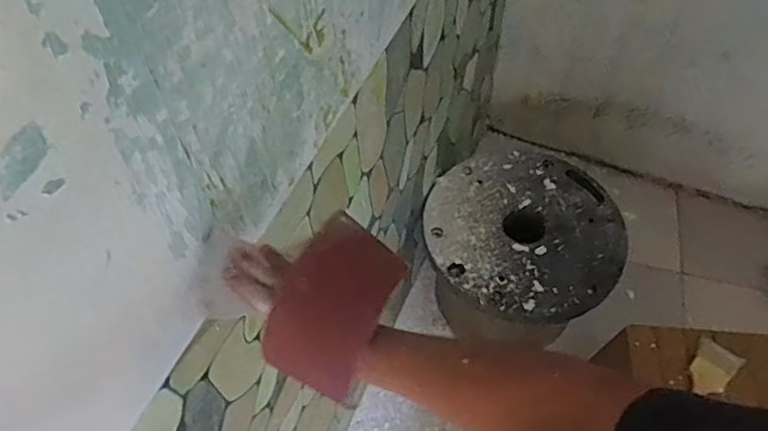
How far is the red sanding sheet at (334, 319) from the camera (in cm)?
57.6
